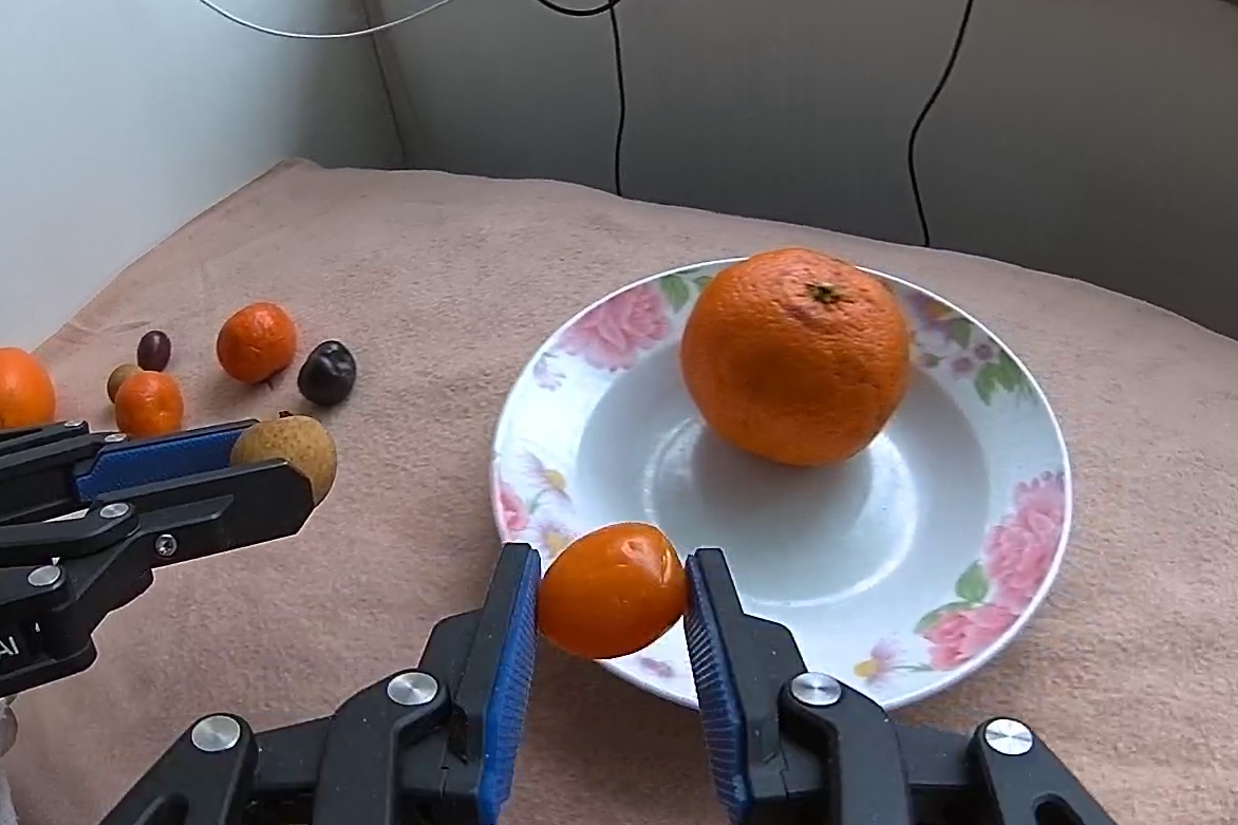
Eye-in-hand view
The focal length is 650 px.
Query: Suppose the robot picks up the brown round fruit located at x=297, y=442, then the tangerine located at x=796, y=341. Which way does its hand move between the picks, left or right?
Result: right
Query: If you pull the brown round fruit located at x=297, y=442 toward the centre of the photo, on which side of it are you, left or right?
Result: right
